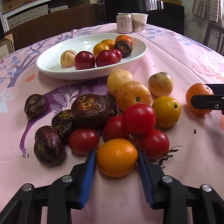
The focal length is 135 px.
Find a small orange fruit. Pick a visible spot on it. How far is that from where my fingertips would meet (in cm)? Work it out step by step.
Where the fingertips would meet: at (116, 155), depth ≈ 13.1 cm
Small orange fruit: at (117, 158), depth ≈ 10.6 cm
Ahead = object depth − fingertip depth = 10.6 − 13.1 = -2.5 cm
Right of the fingertips ≈ 0.1 cm
Down from the fingertips ≈ -0.5 cm
Straight-line distance = √(ahead² + right² + down²) = √((-2.5)² + 0.1² + (-0.5)²) = 2.6 cm
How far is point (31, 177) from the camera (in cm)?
12.1
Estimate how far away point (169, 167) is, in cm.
12.6
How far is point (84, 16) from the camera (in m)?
0.92
